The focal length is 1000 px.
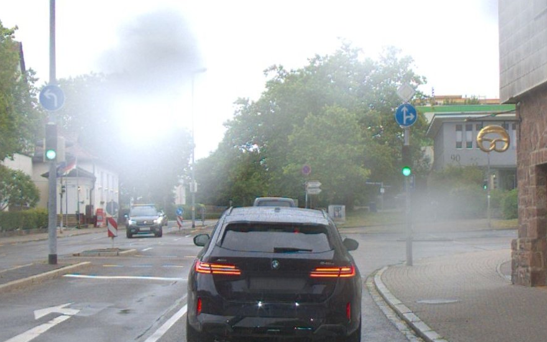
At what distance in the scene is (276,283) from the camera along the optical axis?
982cm

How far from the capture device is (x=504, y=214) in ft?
235

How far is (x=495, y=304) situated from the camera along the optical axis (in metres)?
14.7

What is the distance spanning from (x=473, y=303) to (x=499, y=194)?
63.8 metres

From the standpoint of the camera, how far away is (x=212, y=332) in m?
9.79

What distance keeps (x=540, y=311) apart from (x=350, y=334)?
469 cm

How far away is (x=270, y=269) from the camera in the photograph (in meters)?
9.85

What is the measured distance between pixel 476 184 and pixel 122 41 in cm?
5479

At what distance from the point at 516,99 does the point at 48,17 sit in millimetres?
11088

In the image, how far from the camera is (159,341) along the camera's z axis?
35.4 feet

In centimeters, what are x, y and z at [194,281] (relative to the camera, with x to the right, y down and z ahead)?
(-77, 104, 987)

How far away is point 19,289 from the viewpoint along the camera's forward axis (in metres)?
17.7

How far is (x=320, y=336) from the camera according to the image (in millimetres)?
9761

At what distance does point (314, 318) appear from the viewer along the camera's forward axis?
32.2 feet

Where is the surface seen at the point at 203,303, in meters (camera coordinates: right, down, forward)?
(-0.69, 1.24, 9.90)

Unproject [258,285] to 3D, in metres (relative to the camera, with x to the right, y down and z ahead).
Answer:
(-0.15, 1.08, 9.92)
